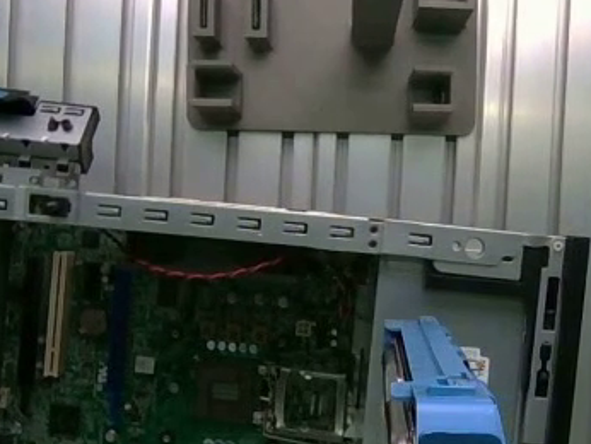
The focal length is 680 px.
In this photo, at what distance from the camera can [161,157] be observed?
1.682 feet

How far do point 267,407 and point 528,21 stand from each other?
342 millimetres

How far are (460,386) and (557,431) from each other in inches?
7.92

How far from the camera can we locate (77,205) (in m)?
0.34

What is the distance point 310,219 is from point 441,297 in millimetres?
78

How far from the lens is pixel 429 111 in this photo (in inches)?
17.84

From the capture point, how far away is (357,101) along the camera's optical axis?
49.4 cm

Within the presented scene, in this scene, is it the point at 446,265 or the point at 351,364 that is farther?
the point at 351,364

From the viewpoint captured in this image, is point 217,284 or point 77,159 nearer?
point 77,159

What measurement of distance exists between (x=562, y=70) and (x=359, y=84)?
0.502 feet

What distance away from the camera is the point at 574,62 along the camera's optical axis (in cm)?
48.6

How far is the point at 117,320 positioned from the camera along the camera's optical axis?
495 mm

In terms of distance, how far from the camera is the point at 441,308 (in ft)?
1.10

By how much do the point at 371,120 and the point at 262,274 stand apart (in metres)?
0.14

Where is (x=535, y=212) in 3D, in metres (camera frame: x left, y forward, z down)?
(-0.179, 0.486, -0.007)

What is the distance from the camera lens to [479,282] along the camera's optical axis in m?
0.33

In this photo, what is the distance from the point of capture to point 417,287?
33.6 centimetres

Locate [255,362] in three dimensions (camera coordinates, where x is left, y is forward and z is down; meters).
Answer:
(0.028, 0.487, 0.101)

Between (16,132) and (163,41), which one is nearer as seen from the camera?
(16,132)

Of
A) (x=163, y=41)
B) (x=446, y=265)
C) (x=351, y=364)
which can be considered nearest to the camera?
(x=446, y=265)

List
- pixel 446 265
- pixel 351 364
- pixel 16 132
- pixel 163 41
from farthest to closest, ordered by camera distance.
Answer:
pixel 163 41, pixel 351 364, pixel 16 132, pixel 446 265

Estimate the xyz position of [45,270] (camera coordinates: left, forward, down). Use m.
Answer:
(0.174, 0.501, 0.035)

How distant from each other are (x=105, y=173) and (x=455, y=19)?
10.84 inches
